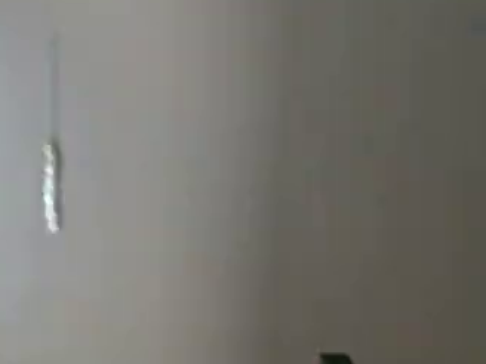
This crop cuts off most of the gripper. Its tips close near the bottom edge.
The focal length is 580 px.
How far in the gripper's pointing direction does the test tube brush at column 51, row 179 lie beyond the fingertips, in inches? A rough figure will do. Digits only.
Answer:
17
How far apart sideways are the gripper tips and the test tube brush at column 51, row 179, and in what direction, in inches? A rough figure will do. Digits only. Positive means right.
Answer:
-5
